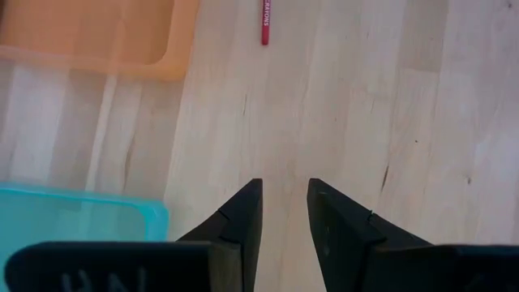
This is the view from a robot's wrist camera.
Q: fingertip offset to the teal bin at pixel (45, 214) in gripper frame, in millimetres? Reply in plain English.

Looks like 261 mm left, 119 mm down and 160 mm forward.

How far in the gripper's pointing direction does the pink pencil lie beyond the fingertips, in millimetres? Reply in plain English.

Around 232 mm forward.

Would the tool's pointing direction hit within 41 mm of the pink pencil? True or false?

False.

